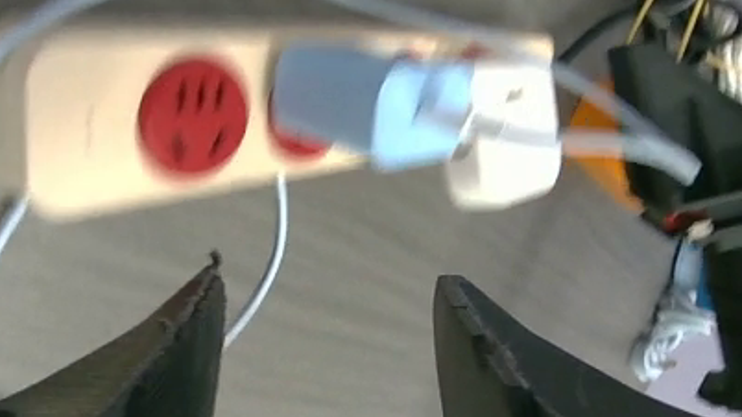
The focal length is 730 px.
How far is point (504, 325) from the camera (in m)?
0.112
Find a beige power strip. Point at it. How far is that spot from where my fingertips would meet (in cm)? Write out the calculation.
Where the fingertips would meet: at (334, 284), depth: about 14.9 cm
Beige power strip: at (109, 117), depth: about 18.6 cm
Forward = object depth - fingertip depth = 18.6 - 14.9 = 3.7 cm
Right of the fingertips: about -5.9 cm
Down from the fingertips: about -3.8 cm
Straight-line distance = sqrt(forward^2 + right^2 + down^2) = sqrt(3.7^2 + (-5.9)^2 + (-3.8)^2) = 7.9 cm
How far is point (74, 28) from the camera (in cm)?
17.9
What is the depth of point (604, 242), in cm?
56.1
